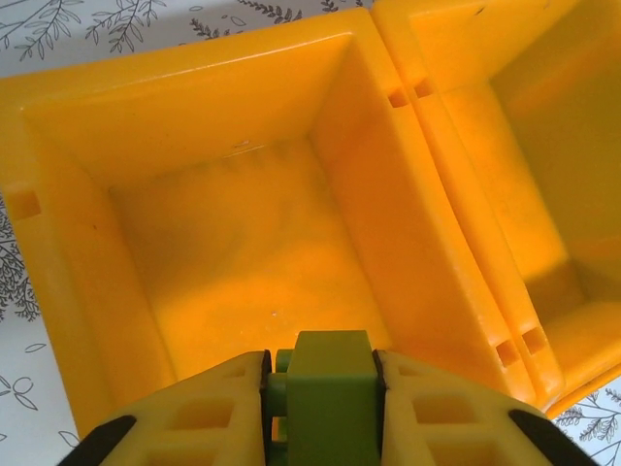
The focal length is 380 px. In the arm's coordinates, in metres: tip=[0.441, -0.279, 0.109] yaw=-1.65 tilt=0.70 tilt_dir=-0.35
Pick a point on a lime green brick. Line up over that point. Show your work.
Lime green brick: at (330, 388)
Where the gripper would land: (321, 371)
Offset right in the image ≈ -0.002 m
Offset up in the image ≈ 0.000 m
Image right, in the arm's axes = (cos(yaw), sin(yaw)) = (cos(-1.65), sin(-1.65)) = (-0.079, -0.997)
Image up, in the arm's axes = (-sin(yaw), cos(yaw)) = (0.997, -0.079)
Move = offset right · image right + offset up · image up = -0.002 · (-0.079, -0.997) + 0.000 · (0.997, -0.079) = (0.000, 0.002) m
New position = tip + move = (0.441, -0.279) + (0.000, 0.002) = (0.441, -0.277) m
Distance to move = √(0.000² + 0.002²) = 0.002 m
Already lined up (within 0.02 m)? 0.002 < 0.02, so yes
